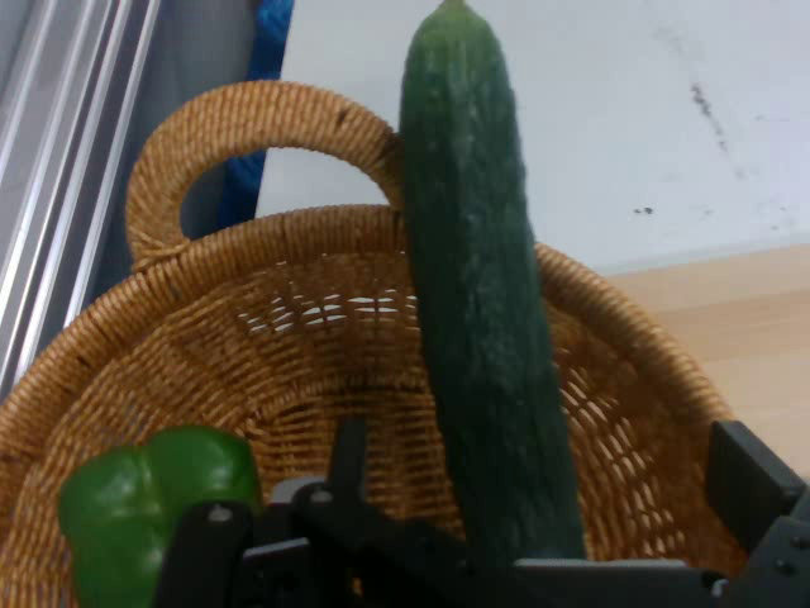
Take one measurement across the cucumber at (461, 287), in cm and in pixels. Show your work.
Real span ≈ 3.6 cm
Opposite edges: (417, 295), (538, 275)
Apparent span = √((538 - 417)² + (295 - 275)²) = 123 px
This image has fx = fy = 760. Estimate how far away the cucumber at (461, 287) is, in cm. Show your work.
Depth = focal length × real span / apparent span = 760 × 3.6 / 123 = 22.2 cm
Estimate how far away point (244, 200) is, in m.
0.597
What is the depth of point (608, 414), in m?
0.269
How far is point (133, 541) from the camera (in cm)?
22.0
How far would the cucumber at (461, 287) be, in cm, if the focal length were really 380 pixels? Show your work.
Depth = focal length × real span / apparent span = 380 × 3.6 / 123 = 11.1 cm
